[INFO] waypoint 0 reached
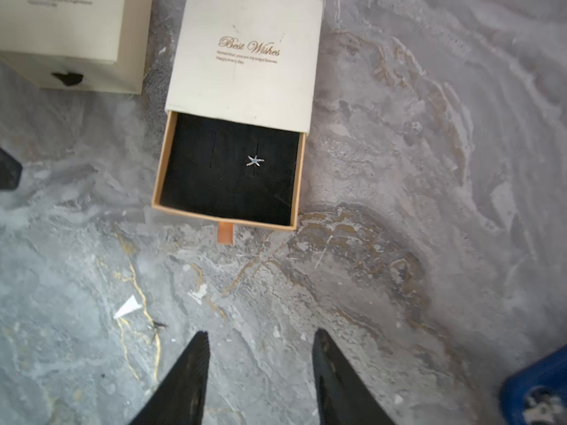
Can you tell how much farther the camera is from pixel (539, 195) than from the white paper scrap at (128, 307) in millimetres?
54
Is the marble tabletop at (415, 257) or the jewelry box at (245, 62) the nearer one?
jewelry box
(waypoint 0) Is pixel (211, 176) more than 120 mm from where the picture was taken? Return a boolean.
True
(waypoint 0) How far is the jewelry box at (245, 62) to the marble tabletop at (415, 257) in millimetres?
179
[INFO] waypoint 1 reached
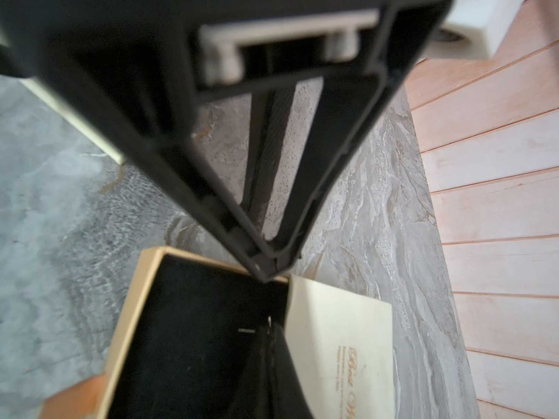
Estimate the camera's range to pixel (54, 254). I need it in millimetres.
84
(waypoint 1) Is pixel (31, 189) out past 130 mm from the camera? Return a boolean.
False
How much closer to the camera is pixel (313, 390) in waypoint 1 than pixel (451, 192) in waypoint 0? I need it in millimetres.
89
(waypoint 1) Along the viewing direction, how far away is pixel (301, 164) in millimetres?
65
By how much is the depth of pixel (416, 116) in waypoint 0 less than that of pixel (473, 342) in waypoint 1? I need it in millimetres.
158
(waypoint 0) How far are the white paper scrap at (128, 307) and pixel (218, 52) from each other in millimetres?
172
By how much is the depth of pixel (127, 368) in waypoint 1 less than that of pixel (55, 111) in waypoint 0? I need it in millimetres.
83
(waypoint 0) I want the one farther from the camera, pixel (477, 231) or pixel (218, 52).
pixel (477, 231)
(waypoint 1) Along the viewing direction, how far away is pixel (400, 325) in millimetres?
235
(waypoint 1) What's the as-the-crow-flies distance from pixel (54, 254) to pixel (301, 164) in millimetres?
96
